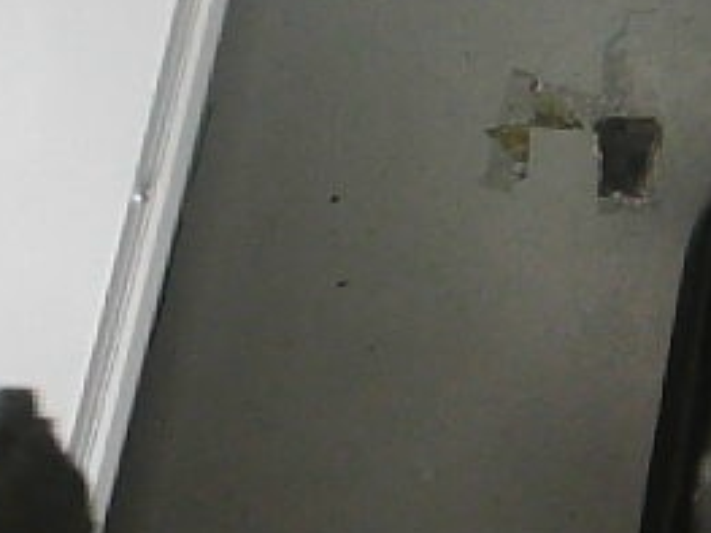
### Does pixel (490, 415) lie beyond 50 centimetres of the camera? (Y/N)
Y.

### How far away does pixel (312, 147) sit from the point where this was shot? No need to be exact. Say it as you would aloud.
One hundred five centimetres.

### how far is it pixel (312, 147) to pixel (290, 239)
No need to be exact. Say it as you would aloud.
Eight centimetres.

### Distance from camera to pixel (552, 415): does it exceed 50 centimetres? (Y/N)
Y.

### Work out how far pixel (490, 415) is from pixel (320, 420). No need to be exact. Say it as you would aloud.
Thirteen centimetres.

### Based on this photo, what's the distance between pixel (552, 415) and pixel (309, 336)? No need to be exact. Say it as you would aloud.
Twenty centimetres.

